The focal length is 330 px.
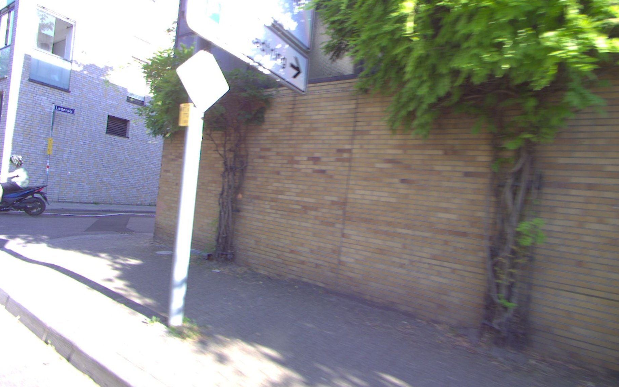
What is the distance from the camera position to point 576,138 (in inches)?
129

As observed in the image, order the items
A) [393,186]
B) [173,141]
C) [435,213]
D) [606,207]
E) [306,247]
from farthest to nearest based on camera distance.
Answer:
[173,141] > [306,247] > [393,186] > [435,213] > [606,207]

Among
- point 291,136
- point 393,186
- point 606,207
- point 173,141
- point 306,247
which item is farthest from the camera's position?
point 173,141

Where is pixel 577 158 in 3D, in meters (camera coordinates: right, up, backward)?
(2.60, 0.32, -3.26)

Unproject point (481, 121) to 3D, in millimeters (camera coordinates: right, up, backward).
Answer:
(1791, 717, -3522)

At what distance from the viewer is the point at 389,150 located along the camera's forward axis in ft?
14.2

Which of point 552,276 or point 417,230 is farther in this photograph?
point 417,230

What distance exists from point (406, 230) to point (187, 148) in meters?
4.60

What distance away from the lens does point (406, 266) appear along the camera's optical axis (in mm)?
4084

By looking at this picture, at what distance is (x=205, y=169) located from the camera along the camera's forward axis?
243 inches

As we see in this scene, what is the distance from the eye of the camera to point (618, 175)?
10.1 ft

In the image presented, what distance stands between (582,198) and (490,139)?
1.01m

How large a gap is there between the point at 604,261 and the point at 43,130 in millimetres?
16458

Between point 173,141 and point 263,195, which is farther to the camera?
point 173,141

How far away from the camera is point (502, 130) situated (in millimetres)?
3655

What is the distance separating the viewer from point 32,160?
496 inches

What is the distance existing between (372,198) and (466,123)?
4.51ft

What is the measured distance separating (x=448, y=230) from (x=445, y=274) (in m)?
0.49

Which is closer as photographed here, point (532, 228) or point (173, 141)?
point (532, 228)

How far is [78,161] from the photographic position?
1387 cm

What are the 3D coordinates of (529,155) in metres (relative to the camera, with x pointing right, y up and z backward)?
(2.15, 0.36, -3.28)

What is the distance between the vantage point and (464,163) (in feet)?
12.6

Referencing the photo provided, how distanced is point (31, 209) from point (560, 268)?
12542mm
